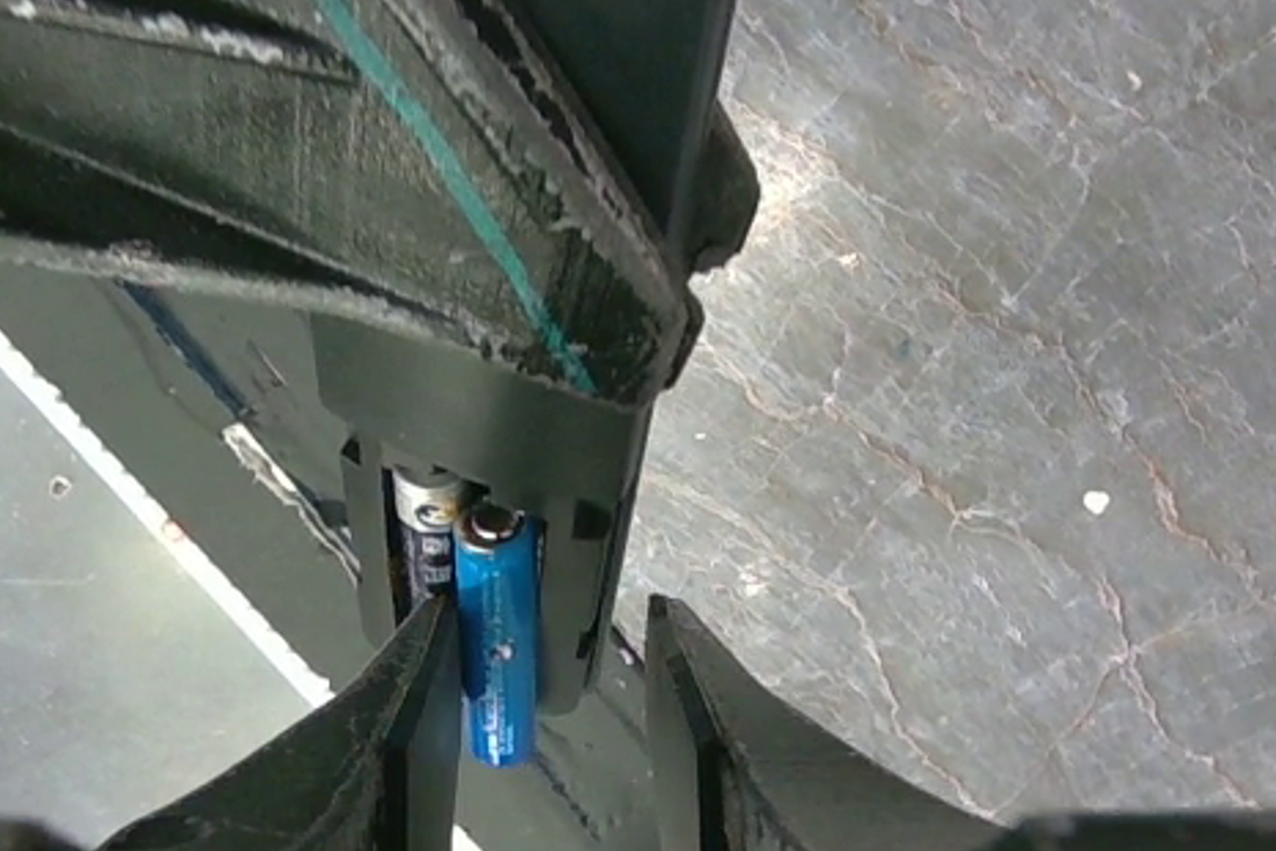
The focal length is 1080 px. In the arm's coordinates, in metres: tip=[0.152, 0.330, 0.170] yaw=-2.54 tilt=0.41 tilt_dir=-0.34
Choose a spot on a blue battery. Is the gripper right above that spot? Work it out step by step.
Blue battery: at (495, 638)
Going straight down, the gripper lands at: (549, 610)
Offset right in the picture: about -0.005 m
Offset up in the picture: about 0.001 m
Picture right, in the arm's axes = (cos(yaw), sin(yaw)) = (cos(-2.54), sin(-2.54)) = (-0.824, -0.566)
Picture up, in the arm's axes = (-sin(yaw), cos(yaw)) = (0.566, -0.824)
Move = offset right * picture right + offset up * picture up = -0.005 * (-0.824, -0.566) + 0.001 * (0.566, -0.824) = (0.005, 0.002) m
Goal = tip + move = (0.152, 0.330) + (0.005, 0.002) = (0.157, 0.332) m
Distance to move = sqrt(0.005^2 + 0.002^2) = 0.005 m
Lined up (within 0.02 m)? 0.005 < 0.02, so yes
